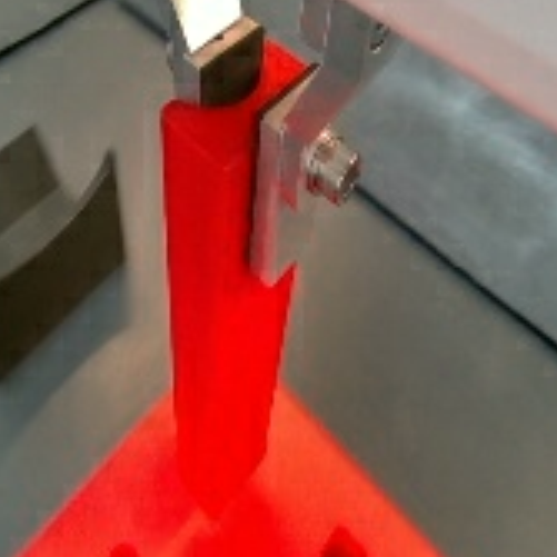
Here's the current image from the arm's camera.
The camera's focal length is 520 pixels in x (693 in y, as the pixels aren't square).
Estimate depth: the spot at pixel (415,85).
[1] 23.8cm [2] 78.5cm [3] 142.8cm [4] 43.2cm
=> [4]
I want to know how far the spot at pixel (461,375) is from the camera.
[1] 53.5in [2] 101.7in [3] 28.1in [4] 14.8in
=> [4]
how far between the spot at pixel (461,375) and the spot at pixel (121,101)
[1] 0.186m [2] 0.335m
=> [2]
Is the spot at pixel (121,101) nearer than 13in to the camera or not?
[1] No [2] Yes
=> [1]
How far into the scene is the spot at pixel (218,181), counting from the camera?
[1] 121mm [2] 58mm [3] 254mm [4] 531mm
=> [1]
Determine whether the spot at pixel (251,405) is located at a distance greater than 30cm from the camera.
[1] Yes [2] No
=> [2]
